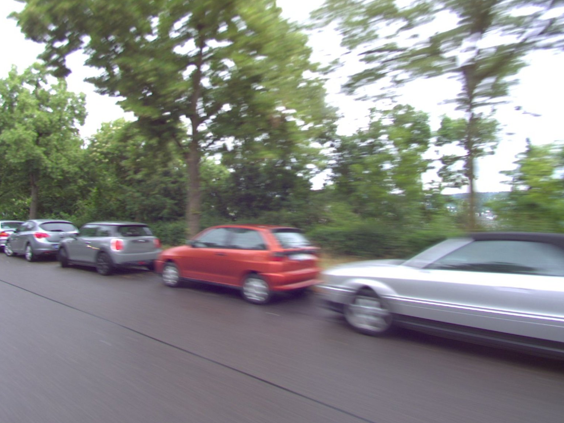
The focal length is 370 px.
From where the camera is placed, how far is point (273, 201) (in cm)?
1742

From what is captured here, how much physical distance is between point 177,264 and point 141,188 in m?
13.4

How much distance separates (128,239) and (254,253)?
470 cm

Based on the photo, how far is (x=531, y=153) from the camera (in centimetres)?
1187

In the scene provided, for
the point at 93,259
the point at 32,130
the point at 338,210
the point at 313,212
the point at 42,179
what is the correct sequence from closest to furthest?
the point at 93,259 → the point at 338,210 → the point at 313,212 → the point at 32,130 → the point at 42,179

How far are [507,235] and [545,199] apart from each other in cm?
1205

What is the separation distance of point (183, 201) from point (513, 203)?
15.7 m

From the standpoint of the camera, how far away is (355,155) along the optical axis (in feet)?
54.4

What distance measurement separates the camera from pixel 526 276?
394 centimetres

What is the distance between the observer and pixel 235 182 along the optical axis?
16.5 meters

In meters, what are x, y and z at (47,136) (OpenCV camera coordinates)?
(-14.52, -4.53, 21.47)

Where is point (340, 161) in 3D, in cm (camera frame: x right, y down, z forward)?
(252, -211, 1622)

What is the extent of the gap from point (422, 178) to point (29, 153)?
1782 centimetres

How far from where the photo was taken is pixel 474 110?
679 cm

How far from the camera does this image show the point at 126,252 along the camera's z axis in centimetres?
935

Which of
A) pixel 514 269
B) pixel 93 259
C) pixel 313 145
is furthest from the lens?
pixel 313 145

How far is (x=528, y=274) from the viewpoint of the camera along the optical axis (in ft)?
12.8

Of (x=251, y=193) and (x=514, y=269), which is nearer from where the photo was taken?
(x=514, y=269)

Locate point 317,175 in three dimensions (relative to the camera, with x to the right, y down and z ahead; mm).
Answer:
(1659, -1665, 17602)

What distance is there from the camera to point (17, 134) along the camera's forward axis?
1605 cm

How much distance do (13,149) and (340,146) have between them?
1569 cm

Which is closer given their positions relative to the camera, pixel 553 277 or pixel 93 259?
pixel 553 277
